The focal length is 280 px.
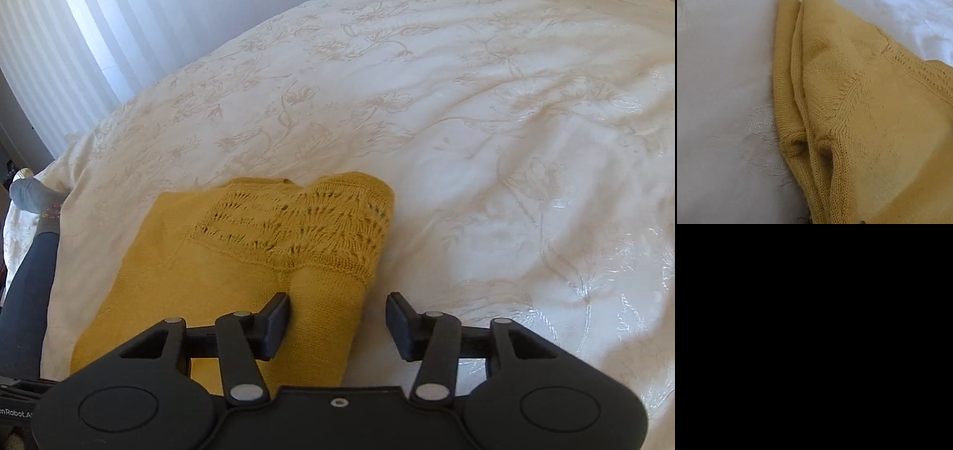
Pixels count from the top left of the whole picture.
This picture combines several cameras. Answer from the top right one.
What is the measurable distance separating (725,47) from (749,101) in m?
0.049

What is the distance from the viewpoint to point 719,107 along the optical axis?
163 millimetres

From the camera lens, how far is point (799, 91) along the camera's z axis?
0.594ft

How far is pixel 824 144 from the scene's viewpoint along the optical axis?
0.154 meters

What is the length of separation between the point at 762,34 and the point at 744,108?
0.076m

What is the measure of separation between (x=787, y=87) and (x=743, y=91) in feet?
0.093

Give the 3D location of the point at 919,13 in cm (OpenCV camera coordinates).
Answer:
(20.2, -20.5, 51.8)

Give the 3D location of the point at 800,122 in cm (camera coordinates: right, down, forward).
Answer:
(-0.9, 0.6, 16.8)

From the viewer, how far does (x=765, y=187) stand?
14.8 cm

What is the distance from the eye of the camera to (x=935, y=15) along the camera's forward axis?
58.3 centimetres

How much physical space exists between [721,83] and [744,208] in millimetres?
81

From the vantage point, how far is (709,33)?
0.192 metres

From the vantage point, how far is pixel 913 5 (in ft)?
1.726

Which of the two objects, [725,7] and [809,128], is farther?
[725,7]

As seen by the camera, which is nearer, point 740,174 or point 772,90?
point 740,174

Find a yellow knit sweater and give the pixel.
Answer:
(899,139)

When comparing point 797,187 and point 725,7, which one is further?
point 725,7

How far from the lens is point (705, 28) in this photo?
193 mm
